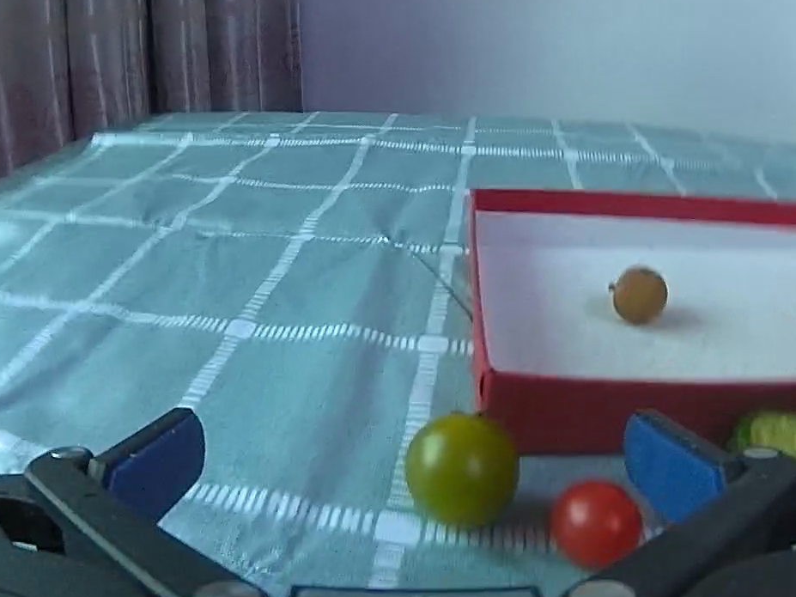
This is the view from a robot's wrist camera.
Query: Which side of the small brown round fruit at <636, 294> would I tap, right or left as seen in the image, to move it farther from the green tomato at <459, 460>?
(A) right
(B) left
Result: B
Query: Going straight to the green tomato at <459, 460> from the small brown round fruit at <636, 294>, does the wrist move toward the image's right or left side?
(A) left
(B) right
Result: A
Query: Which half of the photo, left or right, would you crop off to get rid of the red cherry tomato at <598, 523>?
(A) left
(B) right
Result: B
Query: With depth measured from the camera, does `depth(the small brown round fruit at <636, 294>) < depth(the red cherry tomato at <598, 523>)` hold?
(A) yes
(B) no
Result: B
